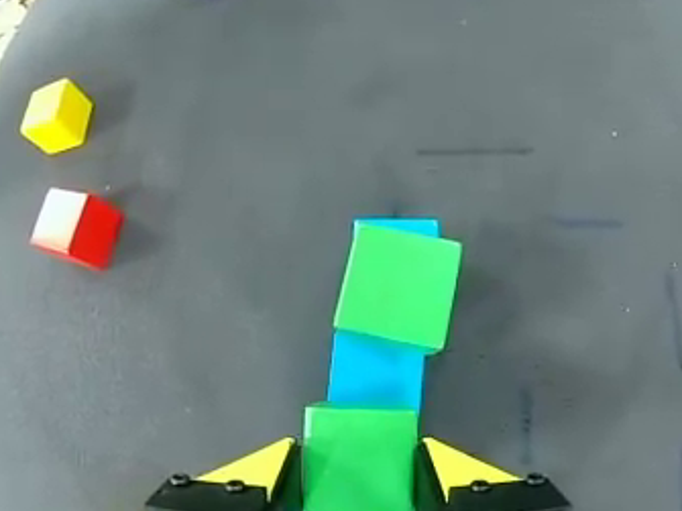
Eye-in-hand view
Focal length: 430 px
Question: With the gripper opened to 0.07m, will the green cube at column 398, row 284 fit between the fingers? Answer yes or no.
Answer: yes

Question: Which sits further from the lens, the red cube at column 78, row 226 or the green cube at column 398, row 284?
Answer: The red cube lies farther out.

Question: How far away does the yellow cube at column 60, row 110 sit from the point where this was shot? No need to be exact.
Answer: The depth is 17cm.

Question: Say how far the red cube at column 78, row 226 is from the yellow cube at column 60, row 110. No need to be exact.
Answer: Estimated: 8cm.

